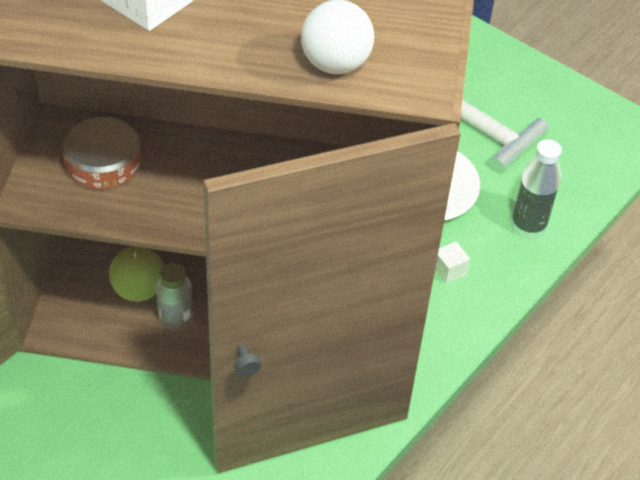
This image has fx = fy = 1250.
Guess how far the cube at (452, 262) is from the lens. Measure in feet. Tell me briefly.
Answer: Close to 5.3 feet.
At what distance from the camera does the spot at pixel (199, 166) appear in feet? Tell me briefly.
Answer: 4.6 feet from the camera.
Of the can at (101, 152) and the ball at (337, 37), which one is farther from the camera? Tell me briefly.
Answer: Farther: the can
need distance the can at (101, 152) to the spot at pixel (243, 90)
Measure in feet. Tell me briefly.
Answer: They're about 0.9 feet apart.
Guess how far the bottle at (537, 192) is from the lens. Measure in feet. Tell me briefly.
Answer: About 5.3 feet from the camera.
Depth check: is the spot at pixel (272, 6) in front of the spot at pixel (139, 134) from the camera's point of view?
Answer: Yes.
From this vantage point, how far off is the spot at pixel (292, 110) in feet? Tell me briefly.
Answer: Approximately 4.6 feet.
